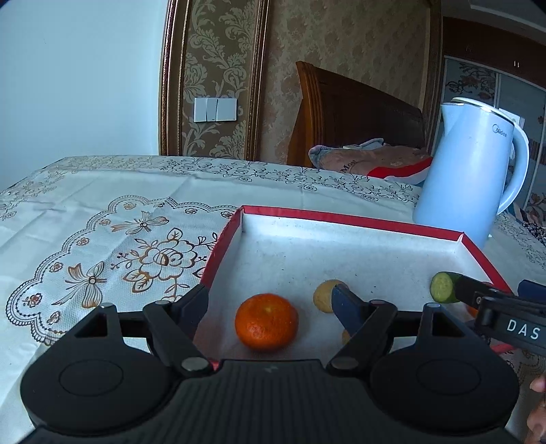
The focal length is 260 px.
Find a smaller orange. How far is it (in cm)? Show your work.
Position in the image: (266, 319)
Edge pixels: (234, 322), (298, 322)
Apparent span = 298 − 234 = 64 px
Physical span ≈ 4.2 cm
Distance from the camera = focal length × physical span ÷ apparent span = 260 × 4.2 ÷ 64 = 17.1 cm
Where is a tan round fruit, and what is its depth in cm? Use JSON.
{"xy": [323, 293], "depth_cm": 19.7}
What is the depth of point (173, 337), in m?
0.07
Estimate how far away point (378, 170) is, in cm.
101.9
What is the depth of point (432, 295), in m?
0.22
